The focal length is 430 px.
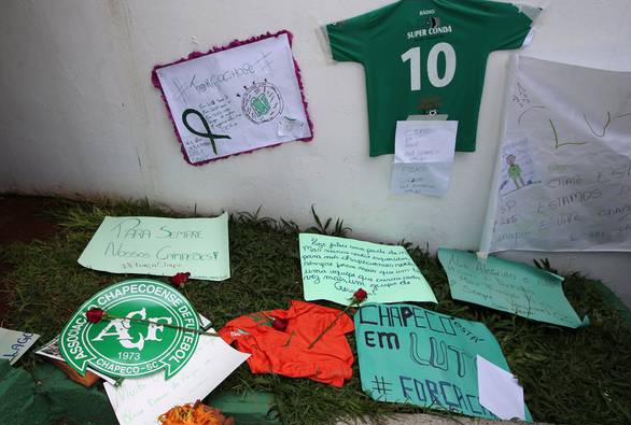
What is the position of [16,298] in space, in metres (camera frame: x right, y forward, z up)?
(-1.49, 2.13, -0.43)

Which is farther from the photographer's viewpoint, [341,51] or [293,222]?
[293,222]

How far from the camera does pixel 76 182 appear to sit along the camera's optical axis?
2.81 m

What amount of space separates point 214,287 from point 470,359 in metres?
1.34

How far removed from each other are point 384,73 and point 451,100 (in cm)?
38

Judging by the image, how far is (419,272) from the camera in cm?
251

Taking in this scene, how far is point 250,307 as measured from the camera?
7.23ft

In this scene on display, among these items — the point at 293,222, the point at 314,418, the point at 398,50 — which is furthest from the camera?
the point at 293,222

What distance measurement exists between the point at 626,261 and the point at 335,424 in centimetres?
221

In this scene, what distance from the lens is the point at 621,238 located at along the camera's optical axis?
2.60m

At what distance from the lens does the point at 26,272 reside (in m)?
2.25

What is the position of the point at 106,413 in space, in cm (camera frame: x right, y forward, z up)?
(-85, 173, -81)

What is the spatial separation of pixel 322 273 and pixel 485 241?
1.03m

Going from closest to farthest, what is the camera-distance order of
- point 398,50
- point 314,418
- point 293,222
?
point 314,418 → point 398,50 → point 293,222

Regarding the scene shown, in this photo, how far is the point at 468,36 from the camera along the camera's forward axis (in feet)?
6.70

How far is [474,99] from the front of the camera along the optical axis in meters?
2.20

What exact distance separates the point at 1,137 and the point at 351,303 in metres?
2.48

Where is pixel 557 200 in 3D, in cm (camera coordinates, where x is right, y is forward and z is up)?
(142, 249, 7)

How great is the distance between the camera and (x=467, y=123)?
2273 millimetres

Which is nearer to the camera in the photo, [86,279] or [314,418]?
[314,418]

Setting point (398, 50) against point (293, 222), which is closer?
point (398, 50)

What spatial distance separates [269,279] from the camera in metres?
2.40

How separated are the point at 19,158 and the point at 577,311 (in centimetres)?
366
